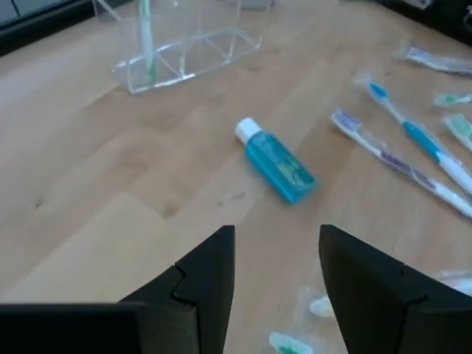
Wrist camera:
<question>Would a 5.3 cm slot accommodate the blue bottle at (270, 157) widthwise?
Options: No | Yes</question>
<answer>Yes</answer>
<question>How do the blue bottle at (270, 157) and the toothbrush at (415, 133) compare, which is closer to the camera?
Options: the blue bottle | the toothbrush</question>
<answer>the blue bottle</answer>
